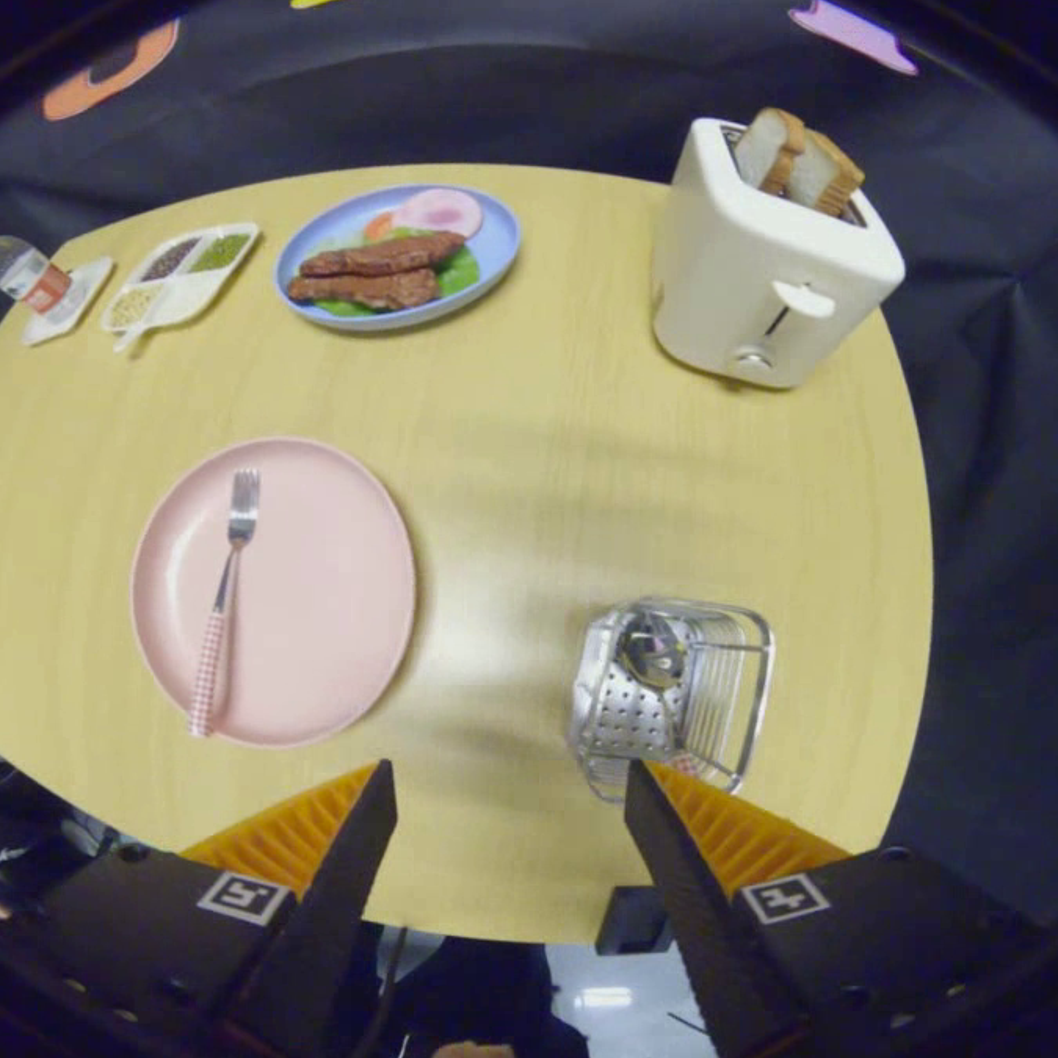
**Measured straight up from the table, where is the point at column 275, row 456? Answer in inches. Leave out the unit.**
0.7

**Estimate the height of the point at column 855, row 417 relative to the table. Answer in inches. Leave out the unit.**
0.0

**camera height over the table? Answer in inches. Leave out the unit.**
12.0

